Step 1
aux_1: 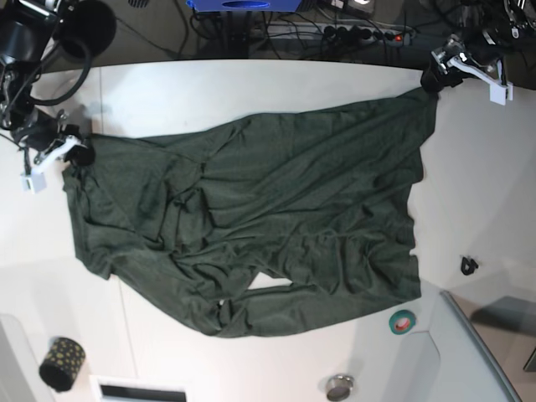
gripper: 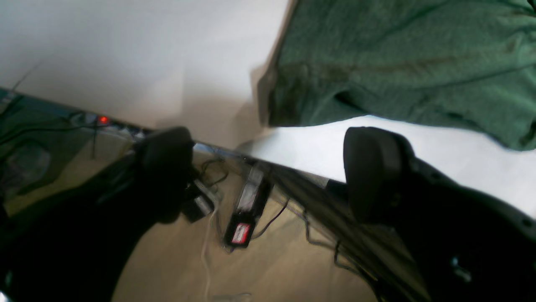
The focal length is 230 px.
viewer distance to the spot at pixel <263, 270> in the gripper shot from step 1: 109.9 centimeters
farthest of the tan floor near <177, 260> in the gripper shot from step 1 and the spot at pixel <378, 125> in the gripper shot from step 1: the tan floor near <177, 260> in the gripper shot from step 1
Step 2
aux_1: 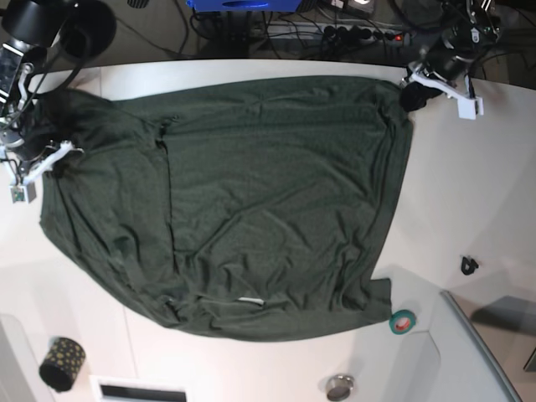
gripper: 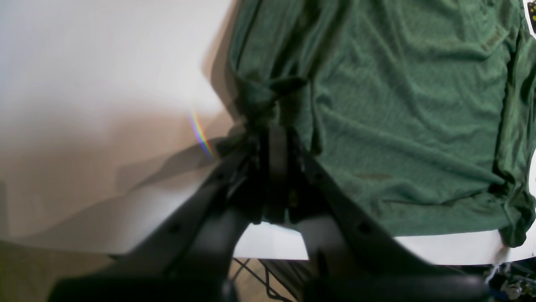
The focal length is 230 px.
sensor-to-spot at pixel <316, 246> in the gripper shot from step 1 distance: 120.3 centimeters
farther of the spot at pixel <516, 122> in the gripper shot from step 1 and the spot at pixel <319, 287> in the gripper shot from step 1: the spot at pixel <319, 287> in the gripper shot from step 1
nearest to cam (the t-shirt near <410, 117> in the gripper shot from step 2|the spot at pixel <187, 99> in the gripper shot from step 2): the spot at pixel <187, 99> in the gripper shot from step 2
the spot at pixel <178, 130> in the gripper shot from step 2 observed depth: 12.3 centimeters
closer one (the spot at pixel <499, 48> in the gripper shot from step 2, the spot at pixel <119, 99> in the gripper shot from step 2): the spot at pixel <119, 99> in the gripper shot from step 2
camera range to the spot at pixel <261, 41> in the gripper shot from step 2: 14.5 centimeters
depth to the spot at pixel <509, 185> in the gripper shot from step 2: 27.2 centimeters
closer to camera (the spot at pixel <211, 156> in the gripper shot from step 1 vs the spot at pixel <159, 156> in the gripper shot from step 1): the spot at pixel <159, 156> in the gripper shot from step 1
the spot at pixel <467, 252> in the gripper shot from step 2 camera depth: 28.7 centimeters
